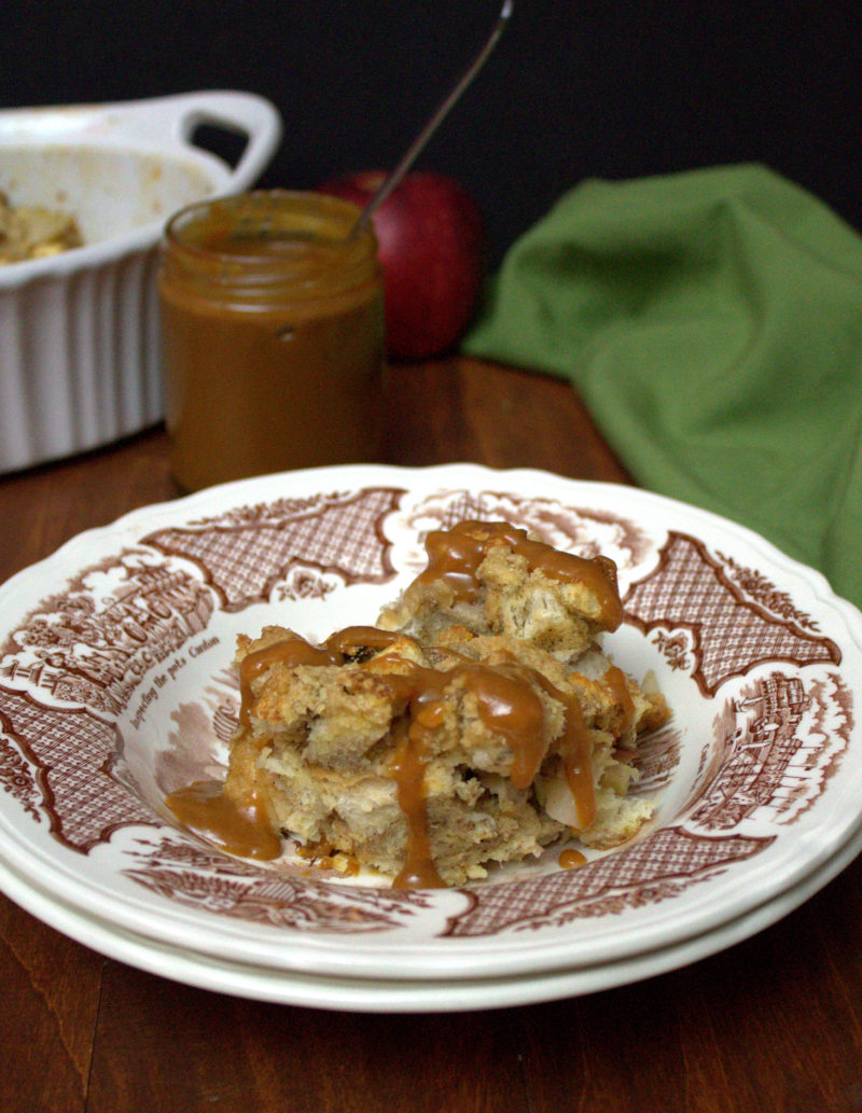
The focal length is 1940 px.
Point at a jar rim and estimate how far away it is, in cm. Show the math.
Position in the image: (278, 232)
Endpoints: (165, 236), (376, 245)
Apparent size = sqrt((376 - 165)**2 + (245 - 236)**2) = 211 px
True size ~ 6.8 cm
Distance = focal length * true size / apparent size = 1940 * 6.8 / 211 = 62.5 cm
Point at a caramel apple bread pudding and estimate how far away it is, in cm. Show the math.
Position in the image: (445, 719)
Endpoints: (175, 809), (612, 666)
Apparent size = sqrt((612 - 175)**2 + (809 - 666)**2) = 460 px
True size ~ 10.9 cm
Distance = focal length * true size / apparent size = 1940 * 10.9 / 460 = 46.0 cm
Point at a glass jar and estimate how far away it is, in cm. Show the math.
Position in the image: (269, 337)
Endpoints: (265, 471), (274, 191)
Apparent size = sqrt((274 - 265)**2 + (471 - 191)**2) = 280 px
True size ~ 8.9 cm
Distance = focal length * true size / apparent size = 1940 * 8.9 / 280 = 61.7 cm
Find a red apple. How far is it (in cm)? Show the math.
Position in the image: (423, 258)
Endpoints: (405, 177), (443, 350)
Apparent size = sqrt((443 - 405)**2 + (350 - 177)**2) = 177 px
True size ~ 6.8 cm
Distance = focal length * true size / apparent size = 1940 * 6.8 / 177 = 74.5 cm
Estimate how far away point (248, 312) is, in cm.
59.7
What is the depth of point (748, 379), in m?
0.672
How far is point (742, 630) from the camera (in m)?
0.515
